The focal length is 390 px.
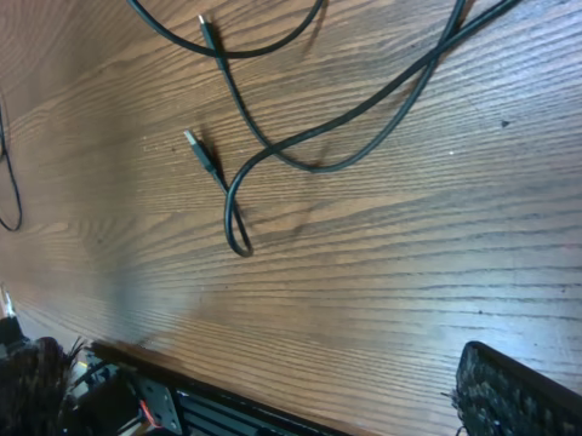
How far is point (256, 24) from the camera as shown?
10.71 inches

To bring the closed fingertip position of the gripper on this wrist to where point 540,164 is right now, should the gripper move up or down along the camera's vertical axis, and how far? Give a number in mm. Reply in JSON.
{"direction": "up", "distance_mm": 61}

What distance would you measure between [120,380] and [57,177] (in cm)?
29.2

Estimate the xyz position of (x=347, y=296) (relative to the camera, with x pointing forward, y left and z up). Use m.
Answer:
(0.296, -0.041, -0.058)

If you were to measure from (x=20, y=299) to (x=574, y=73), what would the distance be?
997 mm

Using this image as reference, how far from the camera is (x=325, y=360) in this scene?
0.328 meters

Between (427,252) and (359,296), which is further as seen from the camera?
(359,296)

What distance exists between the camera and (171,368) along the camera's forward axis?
492 millimetres

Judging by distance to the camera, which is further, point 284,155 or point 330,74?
point 284,155

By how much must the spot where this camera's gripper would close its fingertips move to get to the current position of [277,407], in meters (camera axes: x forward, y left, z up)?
(0.291, 0.008, -0.152)

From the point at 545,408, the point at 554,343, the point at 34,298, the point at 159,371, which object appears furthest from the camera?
the point at 34,298

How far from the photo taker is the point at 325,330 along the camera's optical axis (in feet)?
1.046

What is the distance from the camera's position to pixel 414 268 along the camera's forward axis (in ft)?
0.846

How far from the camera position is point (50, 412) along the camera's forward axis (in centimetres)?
8.6

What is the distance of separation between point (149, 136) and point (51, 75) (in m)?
0.197

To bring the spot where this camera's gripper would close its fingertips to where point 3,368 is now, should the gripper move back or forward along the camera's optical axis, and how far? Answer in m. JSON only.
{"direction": "back", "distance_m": 0.022}

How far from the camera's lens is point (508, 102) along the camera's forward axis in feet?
0.660

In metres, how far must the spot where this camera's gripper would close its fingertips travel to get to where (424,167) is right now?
0.175

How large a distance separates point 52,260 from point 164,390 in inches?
12.95

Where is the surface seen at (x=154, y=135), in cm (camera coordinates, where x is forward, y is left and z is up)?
(37.4, 13.2, 8.1)

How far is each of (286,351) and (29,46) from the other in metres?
0.481

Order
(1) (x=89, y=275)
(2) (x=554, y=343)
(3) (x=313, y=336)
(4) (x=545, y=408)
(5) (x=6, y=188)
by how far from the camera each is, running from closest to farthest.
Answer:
(4) (x=545, y=408), (2) (x=554, y=343), (3) (x=313, y=336), (1) (x=89, y=275), (5) (x=6, y=188)

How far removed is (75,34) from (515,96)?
42.0cm

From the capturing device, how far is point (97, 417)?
465mm

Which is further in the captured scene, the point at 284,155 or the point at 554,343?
the point at 284,155

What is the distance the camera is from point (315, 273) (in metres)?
0.307

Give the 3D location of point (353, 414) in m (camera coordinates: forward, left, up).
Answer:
(0.327, -0.051, -0.163)
